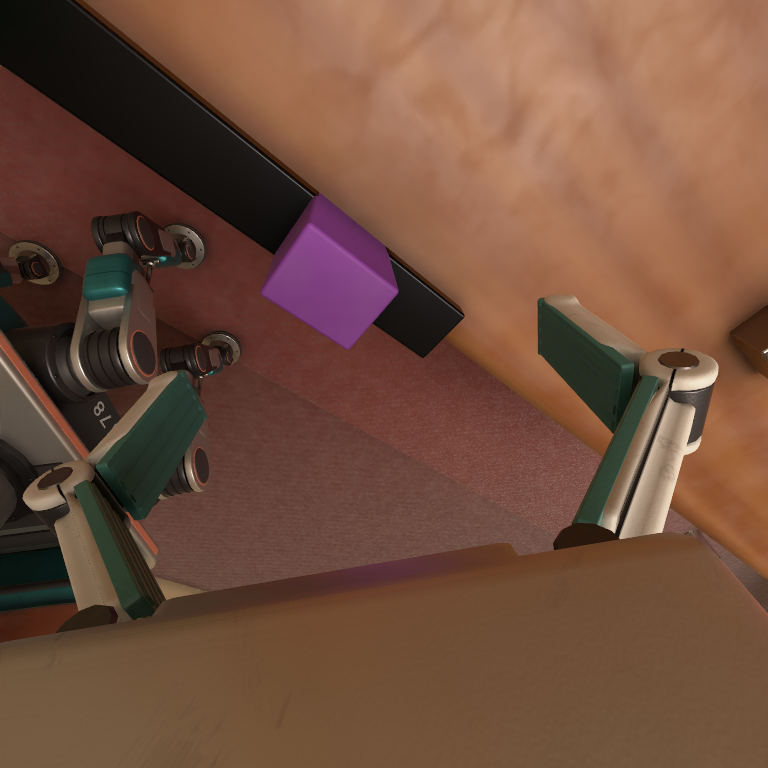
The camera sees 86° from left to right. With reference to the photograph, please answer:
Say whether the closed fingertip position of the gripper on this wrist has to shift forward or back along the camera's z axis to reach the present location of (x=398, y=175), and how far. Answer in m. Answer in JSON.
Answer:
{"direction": "forward", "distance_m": 0.048}

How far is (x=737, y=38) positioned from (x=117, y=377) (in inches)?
24.89

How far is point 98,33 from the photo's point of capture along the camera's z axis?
168 mm

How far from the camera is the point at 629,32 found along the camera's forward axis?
193mm

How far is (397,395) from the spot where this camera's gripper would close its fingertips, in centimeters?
103.4

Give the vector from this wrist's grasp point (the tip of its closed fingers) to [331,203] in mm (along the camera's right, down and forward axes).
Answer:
(-19, -87, 49)

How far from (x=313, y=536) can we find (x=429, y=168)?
155.7cm

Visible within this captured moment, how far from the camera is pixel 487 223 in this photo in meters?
0.239

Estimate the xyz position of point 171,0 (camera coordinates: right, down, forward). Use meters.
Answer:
(-0.090, -0.162, 0.174)

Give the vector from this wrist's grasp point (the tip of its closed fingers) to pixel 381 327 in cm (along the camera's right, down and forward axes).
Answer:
(0.7, -2.5, 8.5)

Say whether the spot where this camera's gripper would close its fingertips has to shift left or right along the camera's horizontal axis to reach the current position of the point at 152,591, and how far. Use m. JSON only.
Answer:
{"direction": "left", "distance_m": 0.041}

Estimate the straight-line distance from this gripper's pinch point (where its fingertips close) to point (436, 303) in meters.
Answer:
0.096

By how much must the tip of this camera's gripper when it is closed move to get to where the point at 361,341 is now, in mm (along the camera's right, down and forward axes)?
(-51, -102, 917)

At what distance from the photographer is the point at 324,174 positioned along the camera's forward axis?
21.7 centimetres

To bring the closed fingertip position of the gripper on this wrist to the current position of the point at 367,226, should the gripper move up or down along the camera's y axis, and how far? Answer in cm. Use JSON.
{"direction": "up", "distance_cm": 7.9}

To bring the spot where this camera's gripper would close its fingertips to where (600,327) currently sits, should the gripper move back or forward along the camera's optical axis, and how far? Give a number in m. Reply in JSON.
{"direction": "back", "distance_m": 0.041}

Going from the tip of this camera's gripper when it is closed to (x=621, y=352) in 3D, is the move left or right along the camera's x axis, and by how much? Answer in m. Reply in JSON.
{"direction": "right", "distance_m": 0.077}

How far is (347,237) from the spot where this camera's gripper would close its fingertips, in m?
0.062

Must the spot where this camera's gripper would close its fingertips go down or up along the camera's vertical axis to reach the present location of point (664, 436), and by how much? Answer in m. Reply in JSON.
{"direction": "down", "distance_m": 0.022}

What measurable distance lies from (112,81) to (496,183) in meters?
0.186
